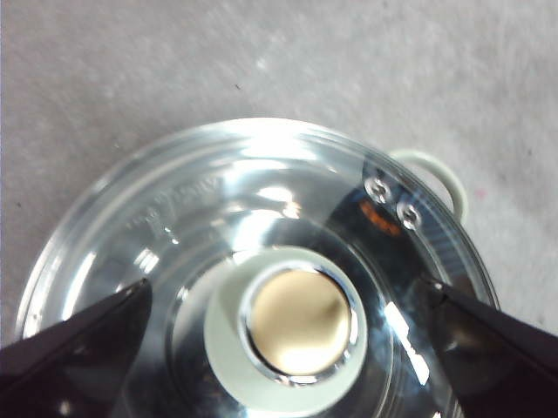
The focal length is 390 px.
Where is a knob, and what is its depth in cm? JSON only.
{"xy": [292, 326], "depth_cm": 15.0}
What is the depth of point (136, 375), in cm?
26.5
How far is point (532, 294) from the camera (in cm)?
38.3
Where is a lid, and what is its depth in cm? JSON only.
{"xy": [175, 226], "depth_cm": 25.2}
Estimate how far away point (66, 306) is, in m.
0.200
